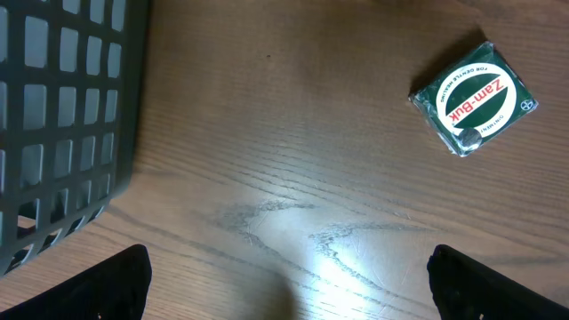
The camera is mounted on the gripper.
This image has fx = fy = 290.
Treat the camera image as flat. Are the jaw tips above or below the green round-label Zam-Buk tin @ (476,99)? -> below
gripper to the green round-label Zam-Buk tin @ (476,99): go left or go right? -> right
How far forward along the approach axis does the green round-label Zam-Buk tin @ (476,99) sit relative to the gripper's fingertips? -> 143 millimetres
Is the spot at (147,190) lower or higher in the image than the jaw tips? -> higher
